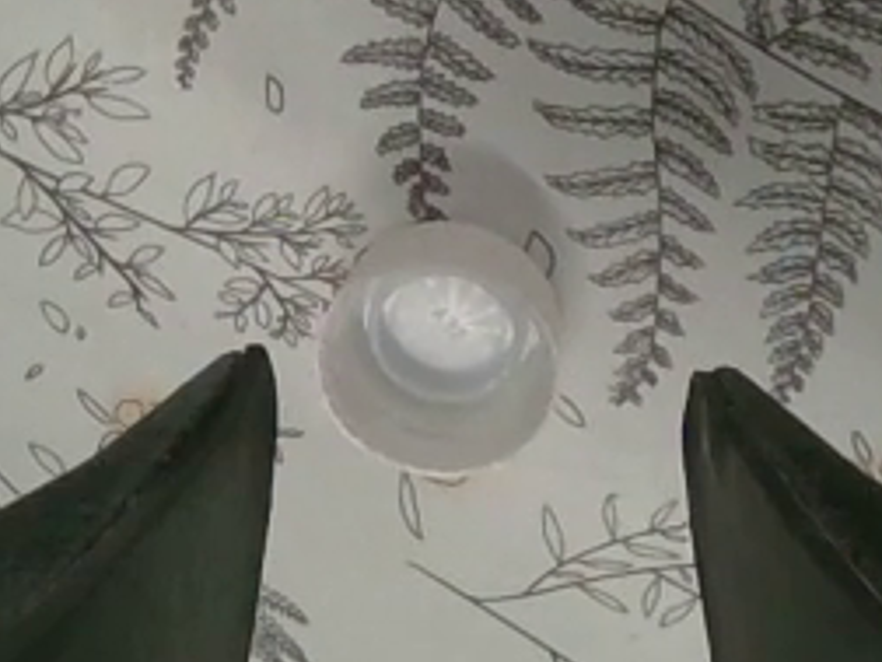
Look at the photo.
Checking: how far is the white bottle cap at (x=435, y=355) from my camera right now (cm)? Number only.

18.0

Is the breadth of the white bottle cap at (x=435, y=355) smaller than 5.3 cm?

yes

